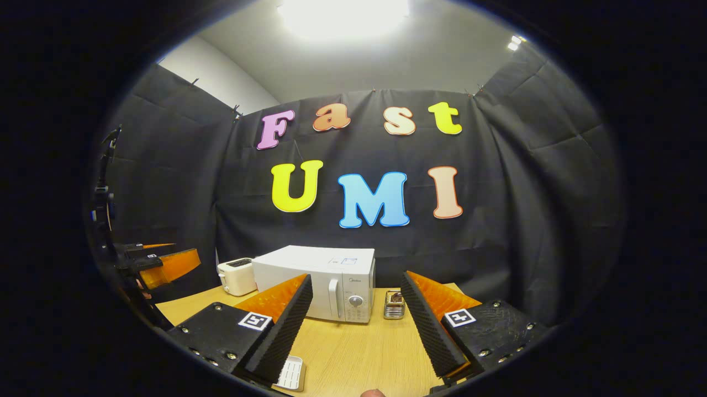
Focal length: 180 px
Operator: Looking at this photo, is the microwave oven located at (317, 280) or the surface at (221, 163) farther from where the picture was taken?
Robot: The surface at (221, 163).
Operator: Looking at this photo, is the surface at (309, 203) or the metal rack located at (394, 305) farther from where the picture was taken?
Robot: The surface at (309, 203).
Operator: Looking at this photo, is the surface at (499, 183) or the surface at (407, 79) farther from where the picture was taken?
Robot: The surface at (407, 79).
